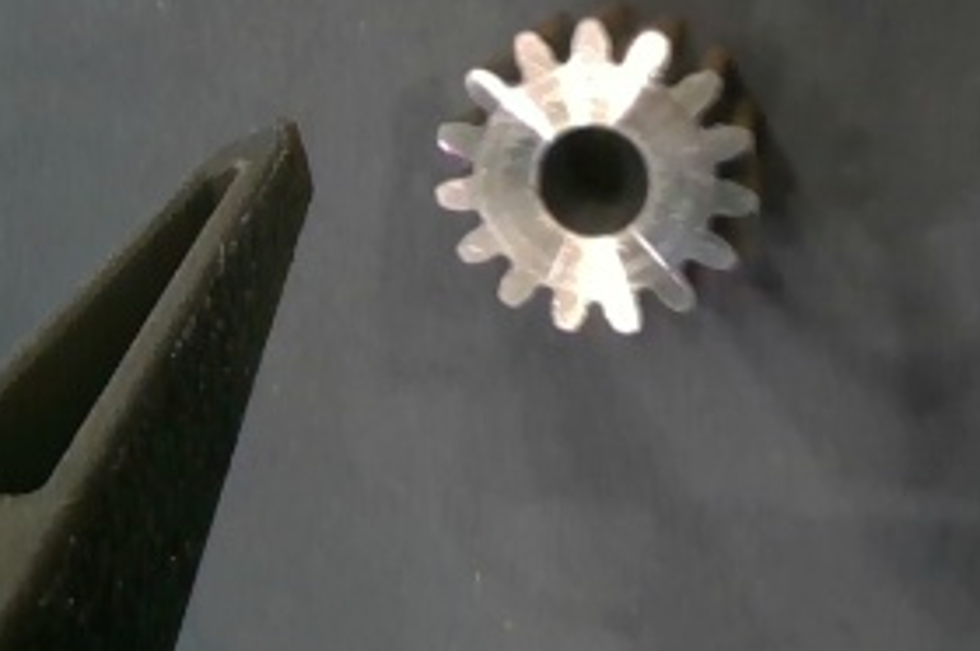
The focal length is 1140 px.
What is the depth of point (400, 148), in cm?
17.3
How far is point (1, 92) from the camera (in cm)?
17.6
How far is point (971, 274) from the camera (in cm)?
17.1
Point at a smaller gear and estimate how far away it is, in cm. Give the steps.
Position in the image: (600, 176)
Edge pixels: (507, 264), (700, 71)
Apparent size = sqrt((700 - 507)^2 + (264 - 71)^2) = 273 px
True size ≈ 3.6 cm
Depth = focal length * true size / apparent size = 1140 * 3.6 / 273 = 15.0 cm
